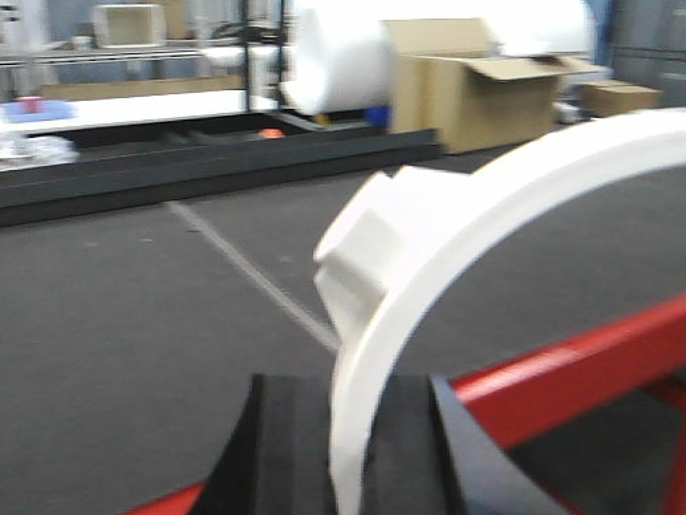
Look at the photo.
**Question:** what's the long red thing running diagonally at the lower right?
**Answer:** It looks like a red painted metal bar, part of a frame.

**Question:** Taking the surface at (112, 389) as the closer one, how much farther is the cardboard box at (479, 106)? A rough figure will do.
**Answer:** ~37 inches

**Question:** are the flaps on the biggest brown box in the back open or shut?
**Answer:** Open

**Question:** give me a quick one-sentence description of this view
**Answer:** A curved white plastic-looking piece is up close in front of the gripper, with a red metal bar, a dark surface and a cluttered workshop area with boxes and large white rolls behind.

